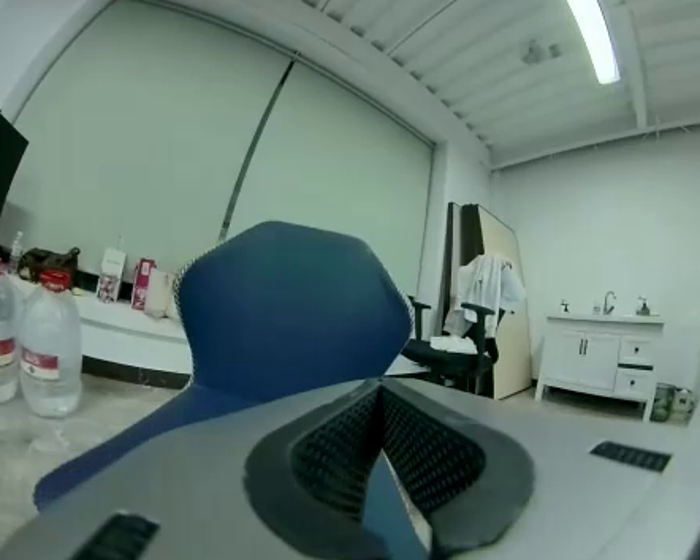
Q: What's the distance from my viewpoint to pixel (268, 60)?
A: About 1.47 m
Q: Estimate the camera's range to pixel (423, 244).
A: About 2.33 m
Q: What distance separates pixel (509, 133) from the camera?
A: About 2.19 m
